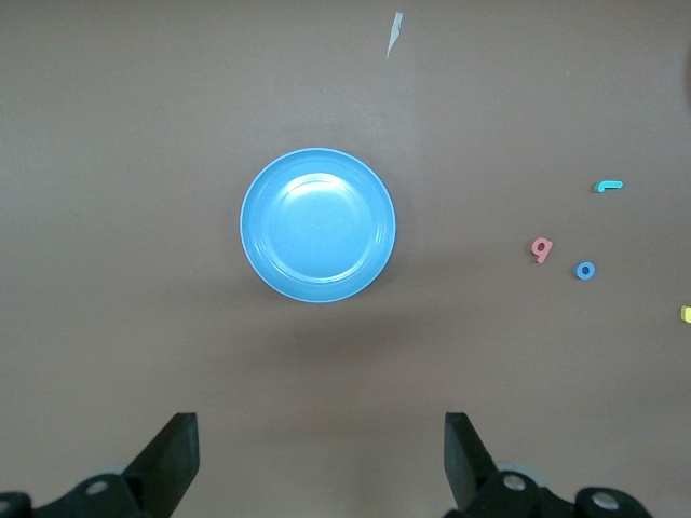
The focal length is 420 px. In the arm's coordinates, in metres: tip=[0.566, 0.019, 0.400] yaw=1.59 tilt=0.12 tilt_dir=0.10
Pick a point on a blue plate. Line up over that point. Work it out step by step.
Blue plate: pixel (317, 218)
Where the gripper would land: (337, 249)
Error right in the image ~ -0.025 m
Error up in the image ~ 0.041 m
Image right, in the arm's axes = (cos(yaw), sin(yaw)) = (cos(1.59), sin(1.59)) = (-0.019, 1.000)
Image up, in the arm's axes = (-sin(yaw), cos(yaw)) = (-1.000, -0.019)
Move = error right * image right + error up * image up = -0.025 * (-0.019, 1.000) + 0.041 * (-1.000, -0.019) = (-0.041, -0.026) m
Target = tip + move = (0.566, 0.019) + (-0.041, -0.026) = (0.525, -0.007) m
Length of the move = sqrt((-0.041)**2 + (-0.026)**2) = 0.049 m
Lined up before the move (within 0.02 m)? 0.049 >= 0.02, so no
